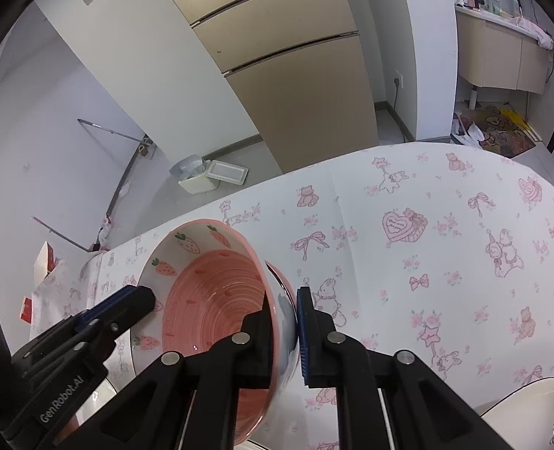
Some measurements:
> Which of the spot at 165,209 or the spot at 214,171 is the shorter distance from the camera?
the spot at 214,171
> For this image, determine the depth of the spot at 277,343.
approximately 2.9 inches
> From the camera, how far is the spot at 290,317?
approximately 3.8 inches
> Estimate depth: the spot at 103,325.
approximately 3.2 inches
